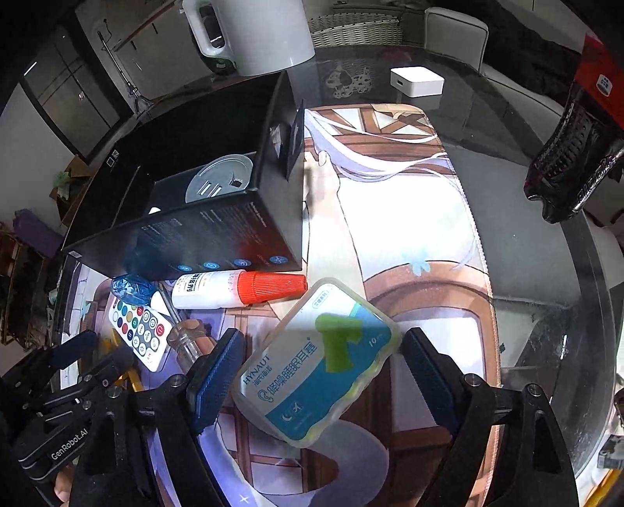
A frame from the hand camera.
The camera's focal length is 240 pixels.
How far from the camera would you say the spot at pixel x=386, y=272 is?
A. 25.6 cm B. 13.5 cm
B. 13.5 cm
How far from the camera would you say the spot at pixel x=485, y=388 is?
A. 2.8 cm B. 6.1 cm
B. 6.1 cm
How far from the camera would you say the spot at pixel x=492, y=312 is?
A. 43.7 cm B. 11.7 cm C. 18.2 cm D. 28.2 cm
B. 11.7 cm
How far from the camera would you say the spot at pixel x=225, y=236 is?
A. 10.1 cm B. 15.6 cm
A. 10.1 cm
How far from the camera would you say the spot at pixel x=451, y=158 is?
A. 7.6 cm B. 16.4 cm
B. 16.4 cm
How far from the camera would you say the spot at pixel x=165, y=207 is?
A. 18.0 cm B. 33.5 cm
A. 18.0 cm
